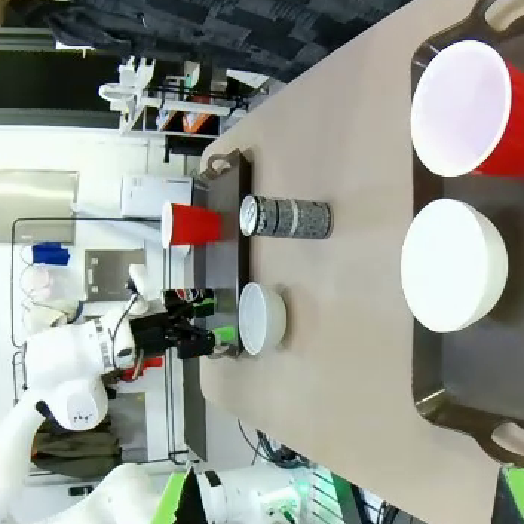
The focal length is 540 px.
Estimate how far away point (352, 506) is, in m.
0.944
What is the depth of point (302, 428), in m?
0.812
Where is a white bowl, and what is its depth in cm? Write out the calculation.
Pixel: (454, 262)
Opposite edges: (454, 199), (454, 330)
Size in the image = 330 − 199 = 131 px
Physical size ≈ 10.8 cm
Distance from the camera = focal length × physical size / size in the image = 540 × 10.8 / 131 = 44.5 cm
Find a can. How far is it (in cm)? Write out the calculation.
Pixel: (263, 217)
Opposite edges: (239, 215), (331, 220)
Size in the image = √((331 − 239)² + (220 − 215)²) = 92 px
Physical size ≈ 12.1 cm
Distance from the camera = focal length × physical size / size in the image = 540 × 12.1 / 92 = 71.0 cm
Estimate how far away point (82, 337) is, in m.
0.752
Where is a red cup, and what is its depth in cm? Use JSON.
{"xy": [484, 118], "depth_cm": 34.8}
